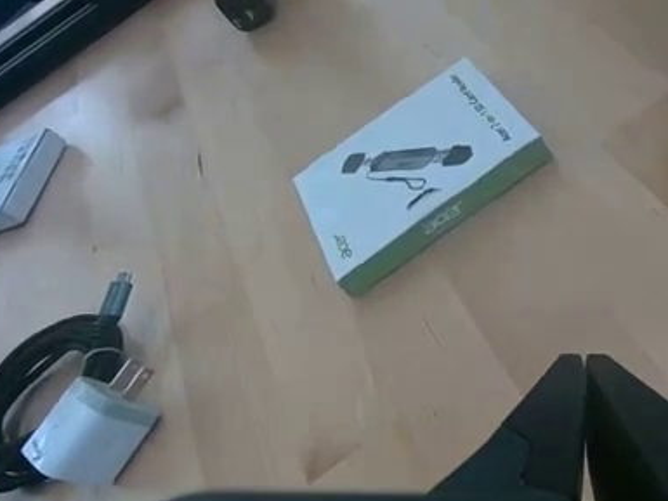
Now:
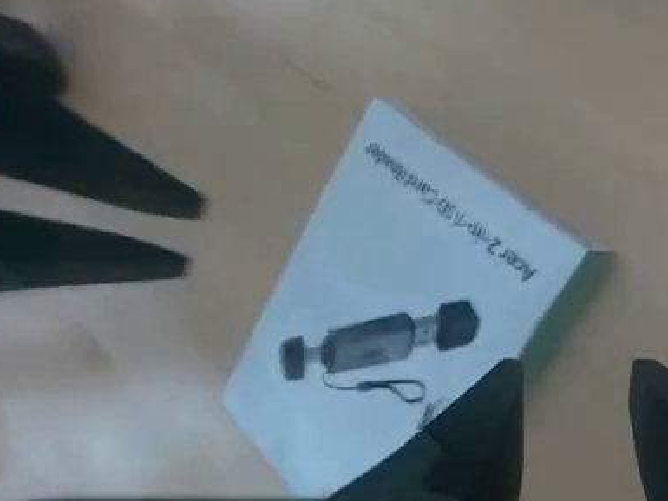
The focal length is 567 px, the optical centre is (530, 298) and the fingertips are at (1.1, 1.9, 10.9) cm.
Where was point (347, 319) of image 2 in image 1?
[398, 147]
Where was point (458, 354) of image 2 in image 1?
[453, 169]
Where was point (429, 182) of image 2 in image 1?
[475, 95]
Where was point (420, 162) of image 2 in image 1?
[475, 86]
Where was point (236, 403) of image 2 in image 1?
[302, 181]
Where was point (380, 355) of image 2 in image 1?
[407, 165]
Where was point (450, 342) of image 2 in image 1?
[450, 162]
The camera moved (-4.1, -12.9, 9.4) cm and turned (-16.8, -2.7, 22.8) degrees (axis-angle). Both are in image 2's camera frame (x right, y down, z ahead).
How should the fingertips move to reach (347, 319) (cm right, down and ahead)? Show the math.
In image 1: (398, 147)
Lens distortion: small
Without the rotation = (398, 147) rotated by (16.8, 2.7, -22.8) degrees = (324, 25)
Parallax in y = 25 - 319 = -294 px
Pixels from centre = 25 - 298 = -273 px
Depth = (focal length * move down - pixels from centre * move ahead) / parallax = (567 * (-12.9) - (-273) * 9.4) / (-294) = (-7314.3 - (-2566.2)) / (-294) = -4748.1 / (-294) = 16.2 cm
Right of the camera = (x - centre x) * depth / focal length = (347 - 530) * 16.2 / 567 = -5.2 cm
Down from the camera = (y - centre y) * depth / focal length = (319 - 298) * 16.2 / 567 = 0.6 cm
Offset = (right, down, depth) - fingertips = (-5.2, 0.6, 16.2) - (1.1, 1.9, 10.9) = (-6.3, -1.3, 5.3) cm
Between the fingers? no
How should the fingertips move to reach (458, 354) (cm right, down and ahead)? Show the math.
In image 1: (453, 169)
Lens distortion: small
Without the rotation = (453, 169) rotated by (16.8, 2.7, -22.8) degrees = (389, 24)
Parallax in y = 24 - 354 = -330 px
Pixels from centre = 24 - 298 = -274 px
Depth = (focal length * move down - pixels from centre * move ahead) / parallax = (567 * (-12.9) - (-274) * 9.4) / (-330) = (-7314.3 - (-2575.6)) / (-330) = -4738.7 / (-330) = 14.4 cm
Right of the camera = (x - centre x) * depth / focal length = (458 - 530) * 14.4 / 567 = -1.8 cm
Down from the camera = (y - centre y) * depth / focal length = (354 - 298) * 14.4 / 567 = 1.4 cm
Offset = (right, down, depth) - fingertips = (-1.8, 1.4, 14.4) - (1.1, 1.9, 10.9) = (-2.9, -0.5, 3.5) cm
Between the fingers? no
